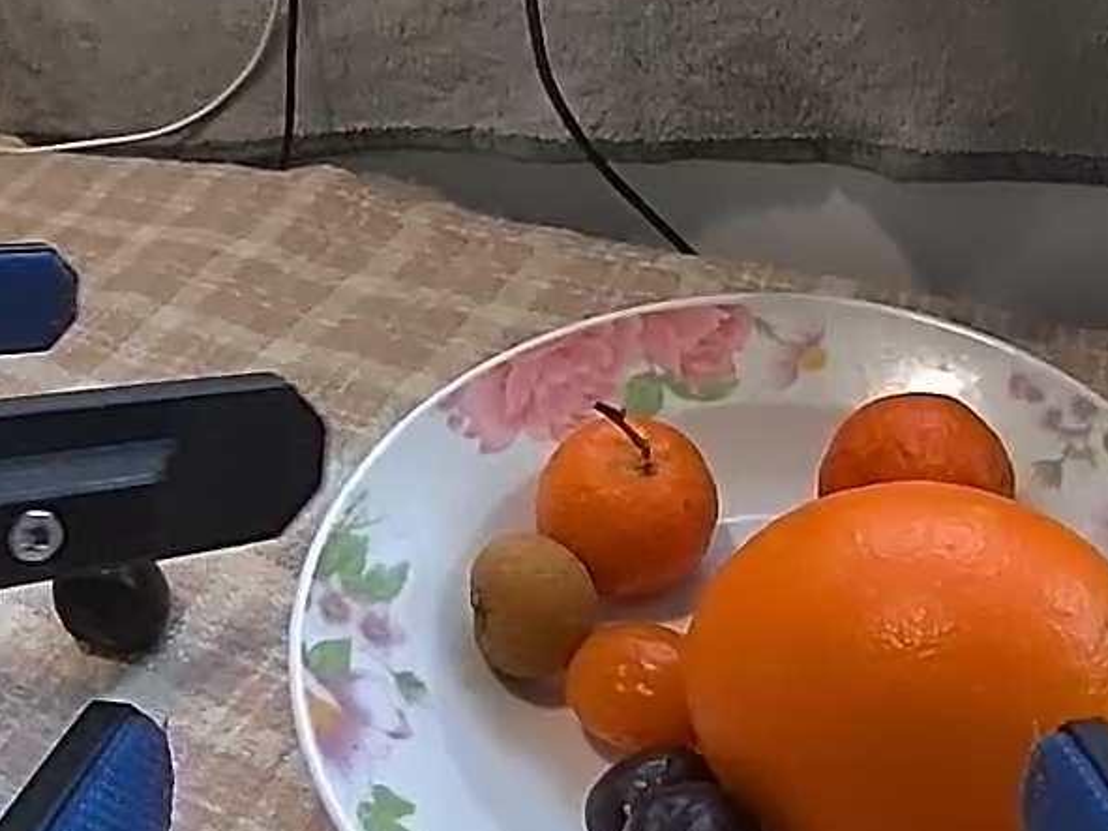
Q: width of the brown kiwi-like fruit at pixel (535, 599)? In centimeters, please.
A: Looks like 2.4 centimeters.
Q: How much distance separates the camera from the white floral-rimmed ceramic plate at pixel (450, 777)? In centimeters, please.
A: Roughly 19.2 centimeters.
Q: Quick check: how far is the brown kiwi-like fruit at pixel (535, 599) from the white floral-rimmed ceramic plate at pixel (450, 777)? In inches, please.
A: It comes to 1.5 inches.
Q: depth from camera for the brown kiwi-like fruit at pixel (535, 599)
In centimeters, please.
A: About 21.4 centimeters.
